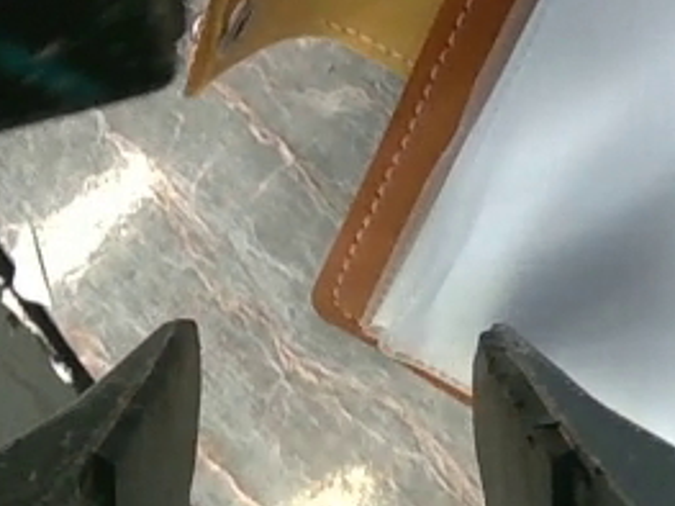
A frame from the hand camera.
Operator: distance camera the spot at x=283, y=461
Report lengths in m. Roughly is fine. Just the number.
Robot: 0.20
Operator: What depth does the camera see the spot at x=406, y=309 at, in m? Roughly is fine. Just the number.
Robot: 0.17
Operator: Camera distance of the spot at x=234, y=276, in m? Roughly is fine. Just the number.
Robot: 0.19
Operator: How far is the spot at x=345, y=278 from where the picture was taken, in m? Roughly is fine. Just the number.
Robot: 0.17
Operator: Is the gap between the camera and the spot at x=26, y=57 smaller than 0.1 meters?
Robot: yes
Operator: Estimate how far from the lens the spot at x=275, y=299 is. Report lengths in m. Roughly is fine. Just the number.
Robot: 0.18
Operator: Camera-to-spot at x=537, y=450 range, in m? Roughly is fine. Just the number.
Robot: 0.10
